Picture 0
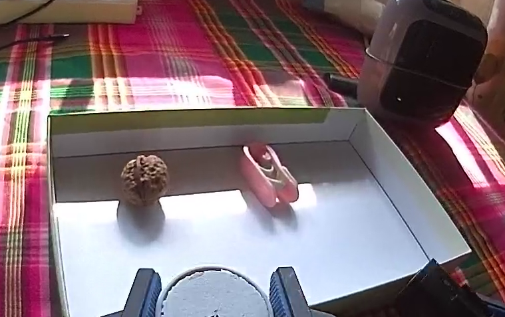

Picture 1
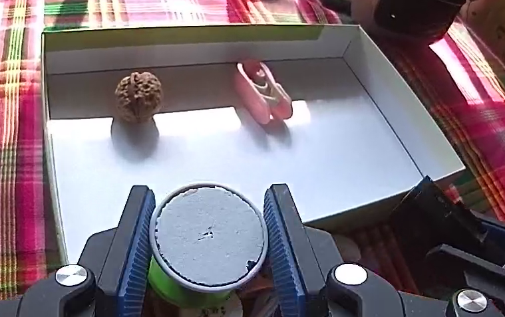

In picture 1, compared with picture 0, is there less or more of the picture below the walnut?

more

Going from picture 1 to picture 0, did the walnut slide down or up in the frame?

down

